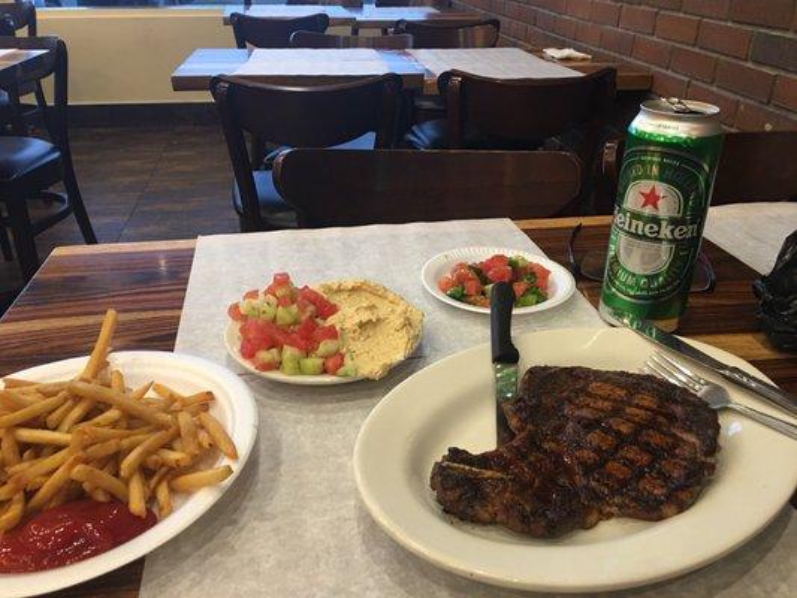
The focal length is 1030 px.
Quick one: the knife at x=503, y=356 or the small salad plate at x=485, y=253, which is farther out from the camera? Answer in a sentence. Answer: Looking at the small salad plate at x=485, y=253 and the knife at x=503, y=356, the one further back is the small salad plate.
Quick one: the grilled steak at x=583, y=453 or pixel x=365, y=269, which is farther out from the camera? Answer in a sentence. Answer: Looking at pixel x=365, y=269 and the grilled steak at x=583, y=453, the one further back is pixel x=365, y=269.
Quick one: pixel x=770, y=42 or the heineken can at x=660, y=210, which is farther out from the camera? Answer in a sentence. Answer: Looking at the heineken can at x=660, y=210 and pixel x=770, y=42, the one further back is pixel x=770, y=42.
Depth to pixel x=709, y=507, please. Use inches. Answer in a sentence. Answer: The estimated depth of pixel x=709, y=507 from the camera is 25.8in.
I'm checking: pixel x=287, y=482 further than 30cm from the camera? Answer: Yes
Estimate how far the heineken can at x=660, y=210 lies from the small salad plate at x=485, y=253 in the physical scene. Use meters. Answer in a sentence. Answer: The real-world distance between the small salad plate at x=485, y=253 and the heineken can at x=660, y=210 is approximately 0.248m.
